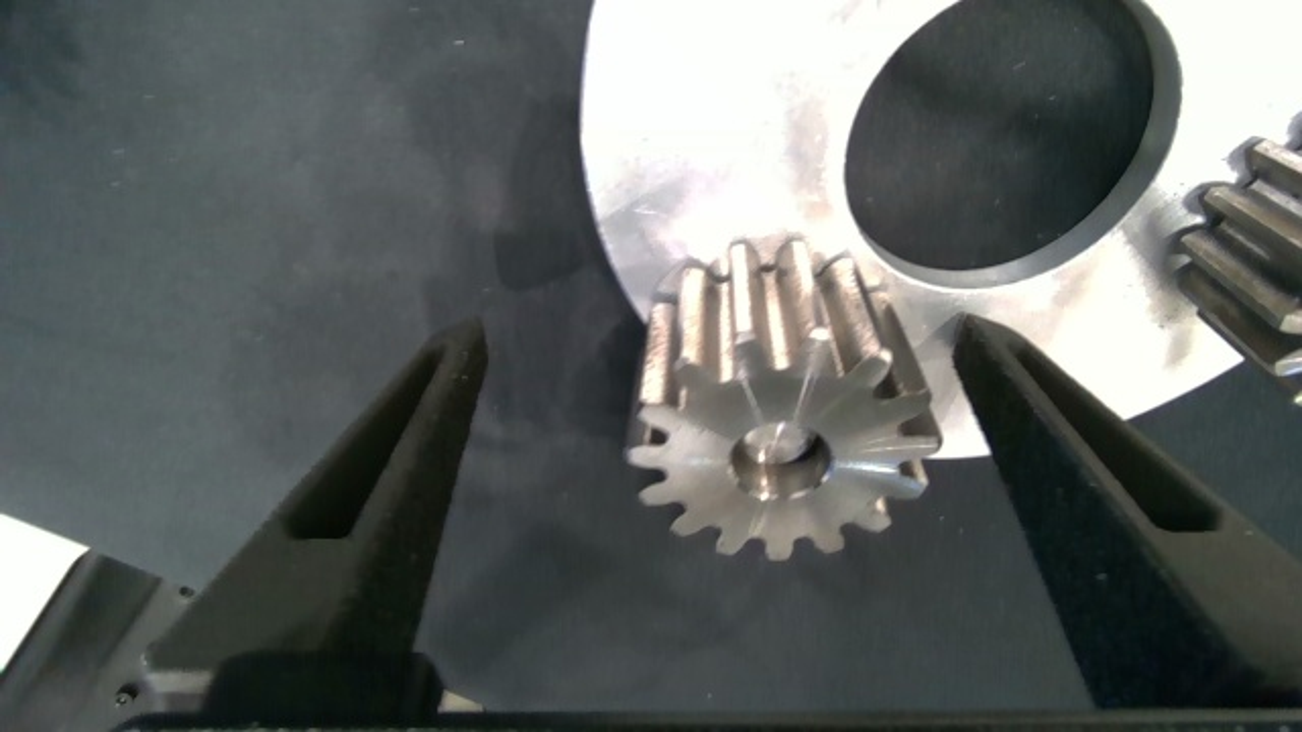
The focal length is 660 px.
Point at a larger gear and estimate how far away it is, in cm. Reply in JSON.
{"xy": [820, 395], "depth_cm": 9.7}
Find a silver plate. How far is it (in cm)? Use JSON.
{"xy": [725, 80], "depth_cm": 10.4}
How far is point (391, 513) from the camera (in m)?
0.080
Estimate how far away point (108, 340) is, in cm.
15.5
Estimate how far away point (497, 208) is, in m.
0.127
